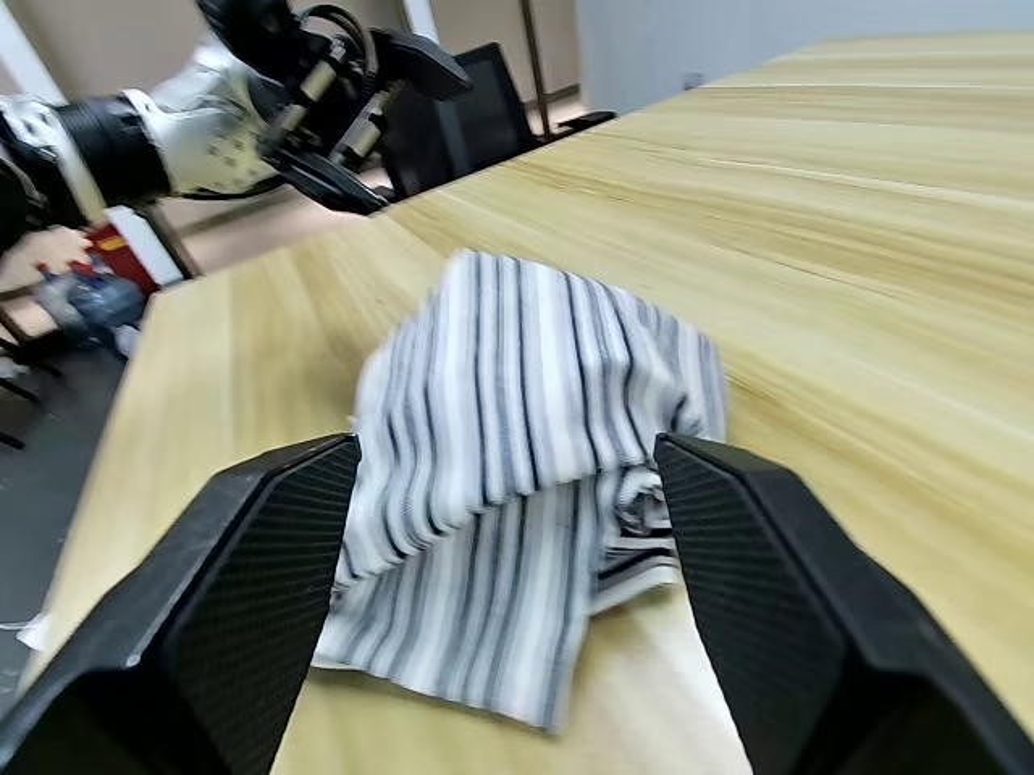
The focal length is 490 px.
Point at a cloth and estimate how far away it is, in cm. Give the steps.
Location: (529, 362)
Edges: (460, 701), (578, 277)
Size in the image = √((578 - 460)² + (701 - 277)²) = 440 px
Real size ≈ 16.1 cm
Distance = focal length × real size / size in the image = 490 × 16.1 / 440 = 17.9 cm
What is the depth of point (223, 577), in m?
0.06
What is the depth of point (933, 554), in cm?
16.4
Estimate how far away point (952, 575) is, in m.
0.16
